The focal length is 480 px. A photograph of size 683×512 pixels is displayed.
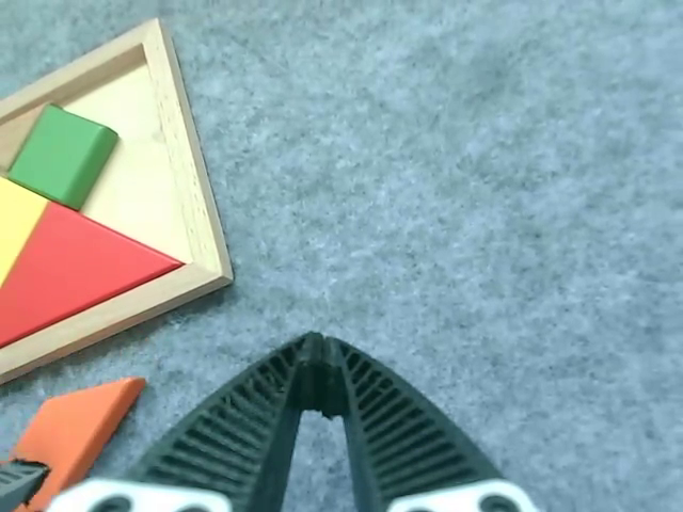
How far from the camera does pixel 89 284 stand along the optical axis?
0.171 meters

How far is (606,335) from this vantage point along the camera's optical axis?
13.4cm

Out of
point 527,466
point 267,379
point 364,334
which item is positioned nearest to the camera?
point 267,379

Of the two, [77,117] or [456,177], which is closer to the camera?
[456,177]

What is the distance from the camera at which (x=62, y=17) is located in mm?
231

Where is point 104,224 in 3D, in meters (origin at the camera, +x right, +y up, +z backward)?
(-0.097, 0.012, -0.187)

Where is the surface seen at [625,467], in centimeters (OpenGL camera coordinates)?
(7.1, -5.5, -12.5)

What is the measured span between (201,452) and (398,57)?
0.147 meters

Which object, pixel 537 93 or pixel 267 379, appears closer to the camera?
pixel 267 379

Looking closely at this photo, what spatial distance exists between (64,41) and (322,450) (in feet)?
0.719

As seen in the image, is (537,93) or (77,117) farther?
(77,117)

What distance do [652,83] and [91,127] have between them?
0.201m

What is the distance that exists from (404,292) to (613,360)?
0.061m

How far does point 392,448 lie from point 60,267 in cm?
14.8

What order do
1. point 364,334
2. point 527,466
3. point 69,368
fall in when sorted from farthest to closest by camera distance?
point 69,368 → point 364,334 → point 527,466

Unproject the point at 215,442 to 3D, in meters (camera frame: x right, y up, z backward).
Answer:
(-0.026, -0.034, -0.090)

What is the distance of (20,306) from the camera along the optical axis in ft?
0.580

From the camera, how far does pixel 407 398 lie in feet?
0.333

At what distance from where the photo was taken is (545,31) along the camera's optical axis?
16.4 cm

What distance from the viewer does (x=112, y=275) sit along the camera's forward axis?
170 millimetres

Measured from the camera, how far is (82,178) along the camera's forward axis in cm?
18.9

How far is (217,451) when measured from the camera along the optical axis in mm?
86

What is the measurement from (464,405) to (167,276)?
105mm
